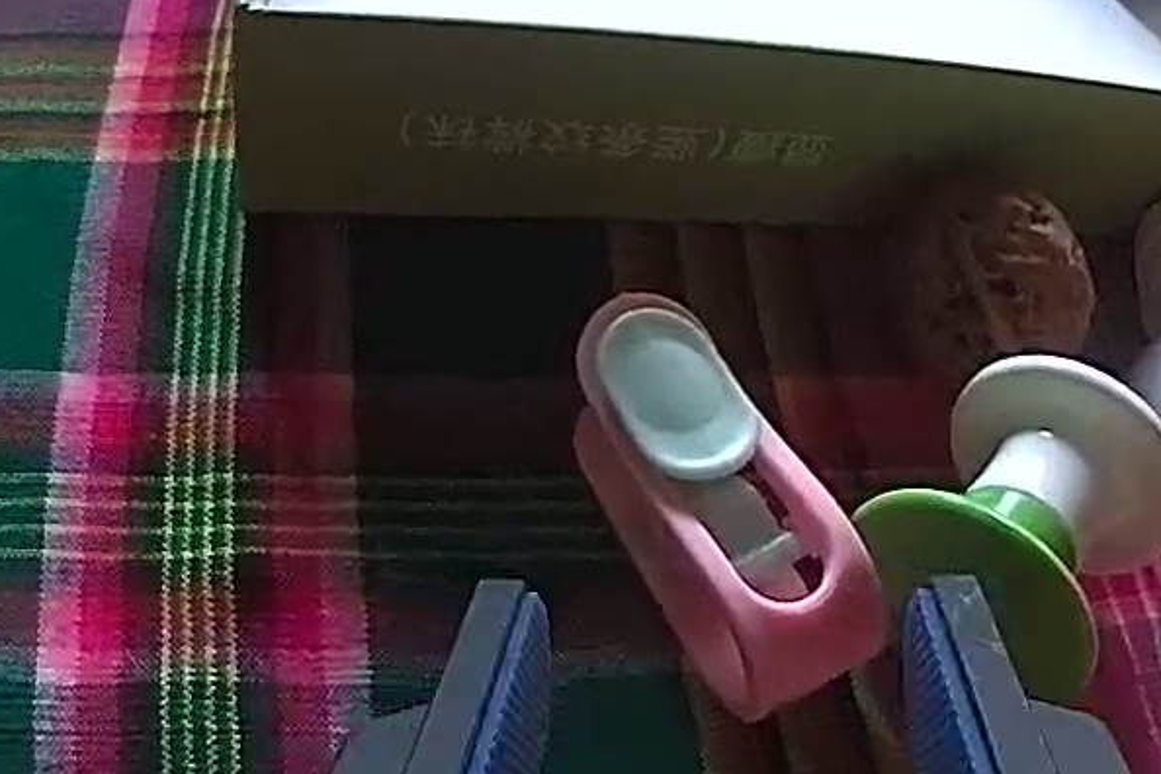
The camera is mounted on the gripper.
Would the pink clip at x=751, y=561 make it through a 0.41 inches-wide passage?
No
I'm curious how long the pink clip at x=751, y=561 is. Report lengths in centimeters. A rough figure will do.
Best guess, 5 centimeters.
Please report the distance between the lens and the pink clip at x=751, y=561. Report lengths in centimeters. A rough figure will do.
Approximately 13 centimeters.
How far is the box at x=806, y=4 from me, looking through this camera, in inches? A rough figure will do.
The depth is 9 inches.
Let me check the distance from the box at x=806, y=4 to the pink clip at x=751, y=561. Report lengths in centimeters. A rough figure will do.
I'd say 12 centimeters.
